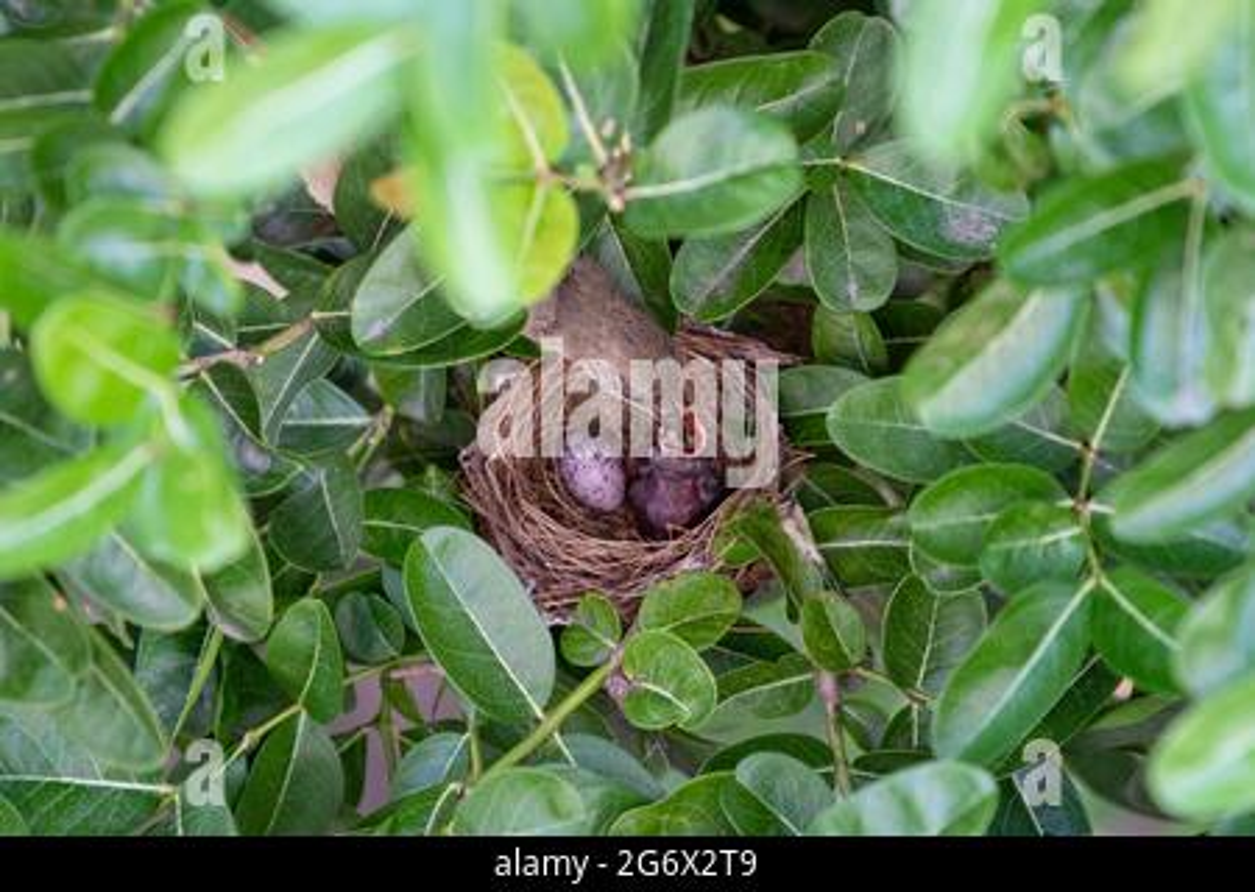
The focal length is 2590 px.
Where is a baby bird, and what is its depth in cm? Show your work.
Position in the image: (673, 491)
Opposite edges: (637, 511), (718, 472)
Span in pixels = √((718 - 637)² + (511 - 472)²) = 90 px
Actual span ≈ 2.4 cm
Distance = focal length · actual span / span in pixels = 2590 · 2.4 / 90 = 69.1 cm
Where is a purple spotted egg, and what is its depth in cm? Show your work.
Position in the image: (592, 475)
Opposite edges: (567, 441), (617, 508)
Span in pixels = √((617 - 567)² + (508 - 441)²) = 84 px
Actual span ≈ 2.3 cm
Distance = focal length · actual span / span in pixels = 2590 · 2.3 / 84 = 70.9 cm
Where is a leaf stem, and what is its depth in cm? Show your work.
Position in the image: (553, 720)
Opposite edges: (483, 779), (612, 664)
Span in pixels = √((612 - 483)² + (779 - 664)²) = 173 px
Actual span ≈ 3.8 cm
Distance = focal length · actual span / span in pixels = 2590 · 3.8 / 173 = 56.9 cm
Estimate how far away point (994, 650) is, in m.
0.485
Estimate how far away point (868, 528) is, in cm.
57.5
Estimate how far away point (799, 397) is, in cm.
60.5
